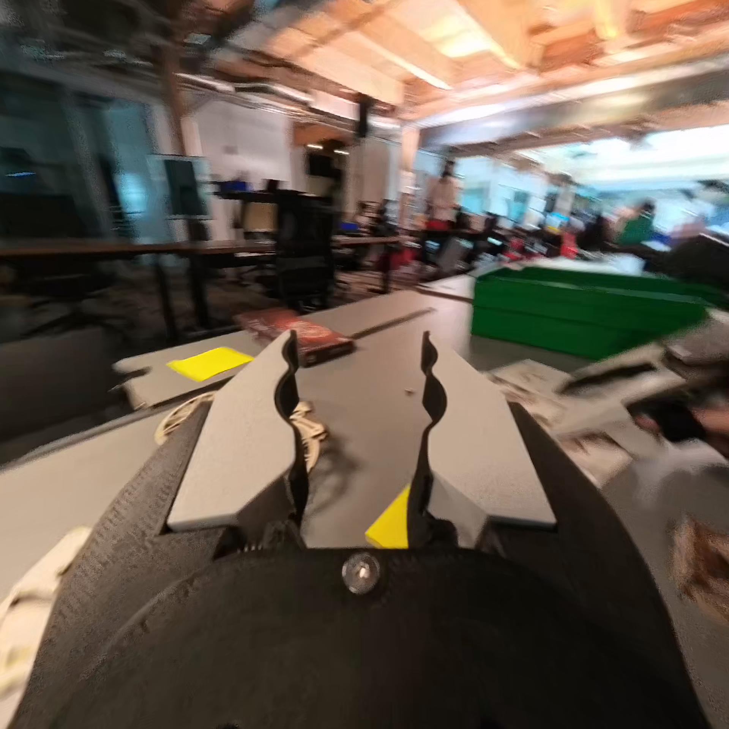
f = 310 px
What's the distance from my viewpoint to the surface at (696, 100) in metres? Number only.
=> 4.07
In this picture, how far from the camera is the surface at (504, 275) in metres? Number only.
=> 0.65
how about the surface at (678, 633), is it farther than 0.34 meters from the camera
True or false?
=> False
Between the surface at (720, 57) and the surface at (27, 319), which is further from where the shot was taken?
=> surface at (720, 57)
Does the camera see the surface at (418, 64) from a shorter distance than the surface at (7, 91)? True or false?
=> False
